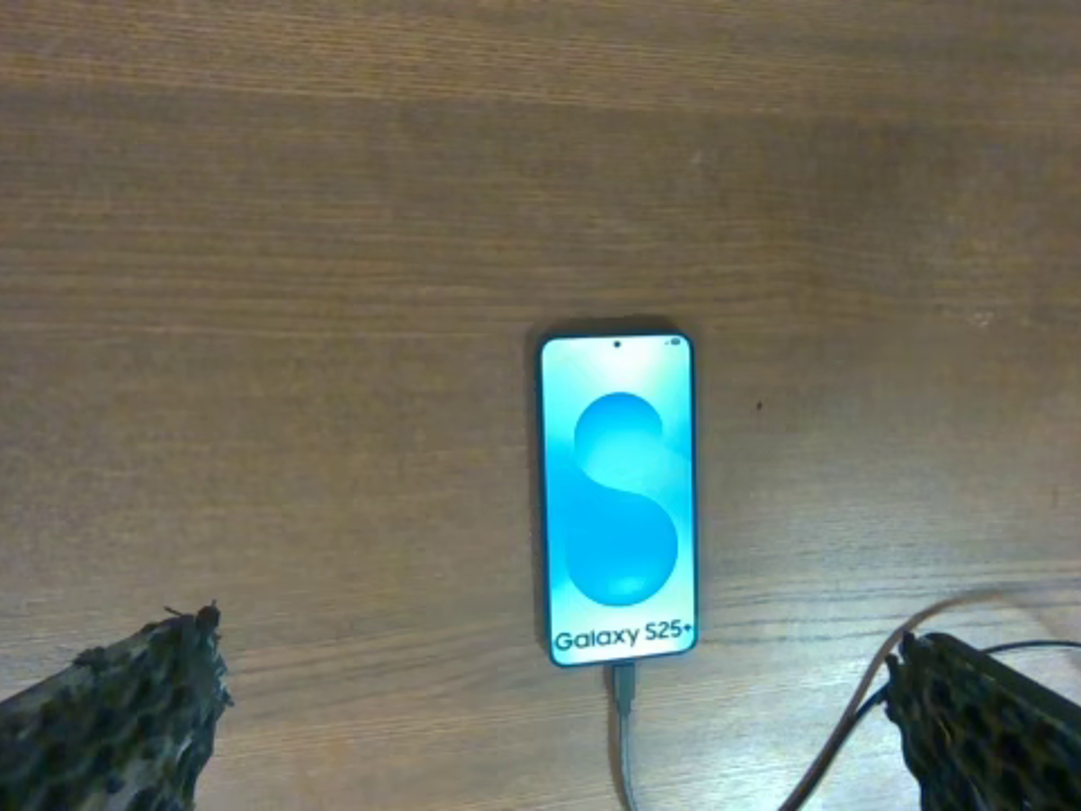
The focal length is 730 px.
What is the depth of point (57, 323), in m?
0.298
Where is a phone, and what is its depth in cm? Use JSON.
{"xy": [618, 379], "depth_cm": 34.2}
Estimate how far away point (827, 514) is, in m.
0.383
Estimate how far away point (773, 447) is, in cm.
37.3
